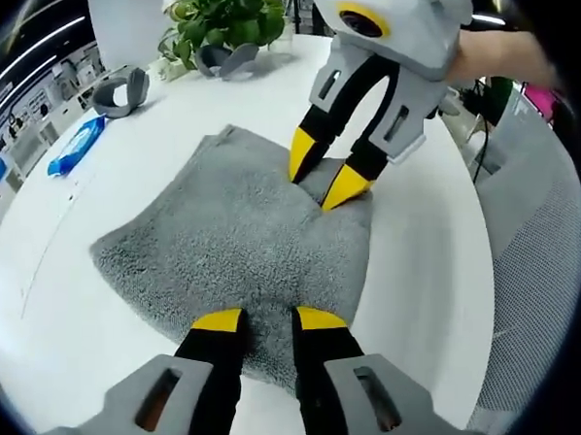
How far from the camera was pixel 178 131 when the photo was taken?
25.3 cm

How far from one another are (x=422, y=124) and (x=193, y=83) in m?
0.511

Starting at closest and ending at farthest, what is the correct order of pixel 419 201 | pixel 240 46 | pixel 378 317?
pixel 378 317
pixel 419 201
pixel 240 46

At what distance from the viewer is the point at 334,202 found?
0.503ft

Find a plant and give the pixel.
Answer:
(222, 13)

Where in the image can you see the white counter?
(90, 358)

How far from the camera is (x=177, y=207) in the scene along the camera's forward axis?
0.463 feet

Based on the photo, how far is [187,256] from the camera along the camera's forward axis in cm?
12.4

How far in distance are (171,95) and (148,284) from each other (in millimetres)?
444

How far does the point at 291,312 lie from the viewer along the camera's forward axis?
114 millimetres

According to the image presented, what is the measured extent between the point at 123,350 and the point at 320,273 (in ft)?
0.557

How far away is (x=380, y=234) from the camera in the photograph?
0.167 m

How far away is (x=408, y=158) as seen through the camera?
23.2 cm

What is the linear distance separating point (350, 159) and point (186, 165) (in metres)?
0.138

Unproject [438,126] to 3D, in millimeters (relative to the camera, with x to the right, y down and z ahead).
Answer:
(309, -183, 310)

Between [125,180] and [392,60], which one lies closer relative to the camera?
[392,60]

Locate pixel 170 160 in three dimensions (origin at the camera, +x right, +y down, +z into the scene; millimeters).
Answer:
(-146, -70, 215)

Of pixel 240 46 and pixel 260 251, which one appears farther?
pixel 240 46

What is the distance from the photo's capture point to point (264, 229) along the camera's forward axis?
0.470 feet

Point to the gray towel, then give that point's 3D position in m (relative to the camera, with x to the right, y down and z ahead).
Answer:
(231, 238), at (-0.040, 0.014, 0.136)
